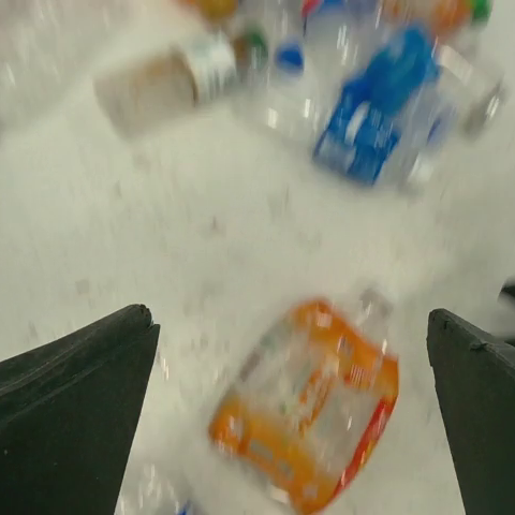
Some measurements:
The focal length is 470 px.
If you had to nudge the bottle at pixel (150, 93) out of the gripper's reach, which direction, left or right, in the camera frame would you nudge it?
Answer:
Left.
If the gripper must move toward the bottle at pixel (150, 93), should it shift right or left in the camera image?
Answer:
Left.
